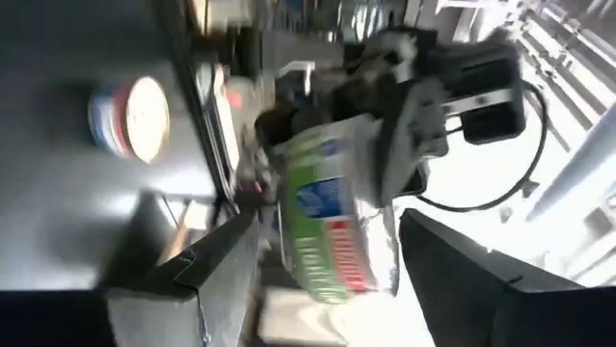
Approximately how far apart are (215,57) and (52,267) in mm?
362

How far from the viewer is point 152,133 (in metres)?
0.358

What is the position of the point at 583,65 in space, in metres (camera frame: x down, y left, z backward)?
(-0.966, -2.457, -2.776)

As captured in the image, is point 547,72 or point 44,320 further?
point 547,72

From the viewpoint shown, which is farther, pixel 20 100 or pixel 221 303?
pixel 20 100

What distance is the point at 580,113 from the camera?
2.766m

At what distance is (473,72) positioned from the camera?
0.624ft

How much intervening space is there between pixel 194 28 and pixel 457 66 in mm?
458

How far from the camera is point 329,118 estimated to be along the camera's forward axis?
0.229 metres

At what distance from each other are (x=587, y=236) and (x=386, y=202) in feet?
11.528

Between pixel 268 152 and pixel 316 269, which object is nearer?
pixel 316 269

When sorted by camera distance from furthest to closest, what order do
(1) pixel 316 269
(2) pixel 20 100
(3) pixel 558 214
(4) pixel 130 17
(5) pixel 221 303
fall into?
(3) pixel 558 214, (4) pixel 130 17, (2) pixel 20 100, (1) pixel 316 269, (5) pixel 221 303

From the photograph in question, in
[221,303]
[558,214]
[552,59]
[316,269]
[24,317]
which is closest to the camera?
[24,317]

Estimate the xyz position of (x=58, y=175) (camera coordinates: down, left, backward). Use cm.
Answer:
(0.2, 22.7, -28.1)

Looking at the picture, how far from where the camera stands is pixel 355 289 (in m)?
0.163

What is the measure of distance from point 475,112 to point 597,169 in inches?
113.09

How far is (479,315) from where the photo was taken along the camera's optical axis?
6.6 cm

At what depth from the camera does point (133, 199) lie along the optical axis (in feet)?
1.316

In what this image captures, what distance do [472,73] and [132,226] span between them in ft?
1.350

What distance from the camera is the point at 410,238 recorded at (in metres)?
0.095

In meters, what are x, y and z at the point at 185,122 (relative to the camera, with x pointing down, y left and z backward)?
(-0.088, 0.214, -0.545)

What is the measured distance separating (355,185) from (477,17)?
3942 millimetres

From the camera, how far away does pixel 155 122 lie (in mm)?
362
